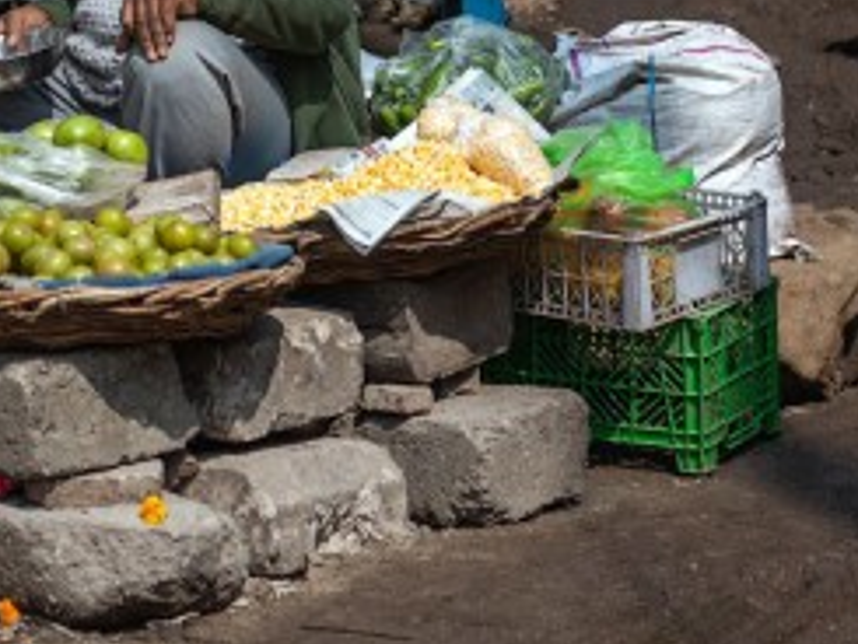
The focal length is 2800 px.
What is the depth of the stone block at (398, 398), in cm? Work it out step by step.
Endpoints: (360, 398), (437, 401)
Actual size ≈ 16.8 cm
Apparent size = √((437 − 360)² + (401 − 398)²) = 77 px
Depth = focal length × actual size ÷ apparent size = 2800 × 16.8 ÷ 77 = 610.9 cm
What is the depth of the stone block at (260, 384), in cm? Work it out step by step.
Endpoints: (187, 392), (363, 350)
Actual size ≈ 38.5 cm
Apparent size = √((363 − 187)² + (392 − 350)²) = 181 px
Depth = focal length × actual size ÷ apparent size = 2800 × 38.5 ÷ 181 = 595.6 cm
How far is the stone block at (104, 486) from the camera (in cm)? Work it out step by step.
Endpoints: (29, 501), (165, 474)
Actual size ≈ 27.7 cm
Apparent size = √((165 − 29)² + (501 − 474)²) = 139 px
Depth = focal length × actual size ÷ apparent size = 2800 × 27.7 ÷ 139 = 558.0 cm
